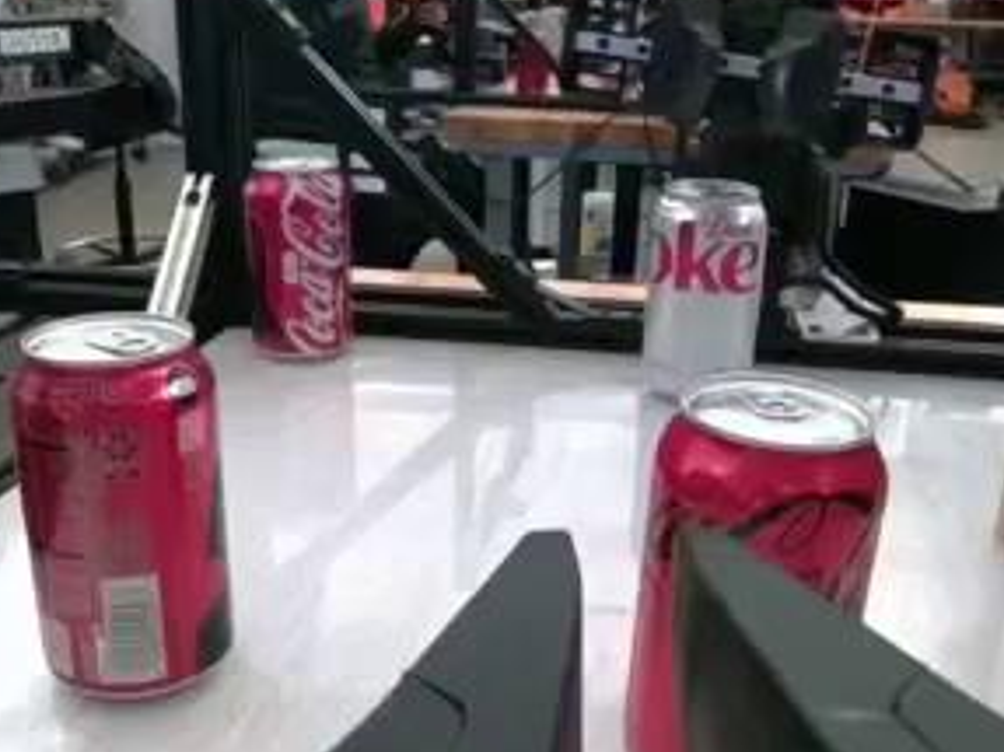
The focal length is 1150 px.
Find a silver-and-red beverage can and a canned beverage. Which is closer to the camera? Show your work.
Silver-and-red beverage can: pixel (110, 389), depth ~ 35.0 cm
Canned beverage: pixel (701, 236), depth ~ 63.1 cm
Compare the depths: 35.0 < 63.1
Closer to the camera: silver-and-red beverage can
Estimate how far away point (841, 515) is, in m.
0.30
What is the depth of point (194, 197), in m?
0.78
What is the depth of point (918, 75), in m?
0.58
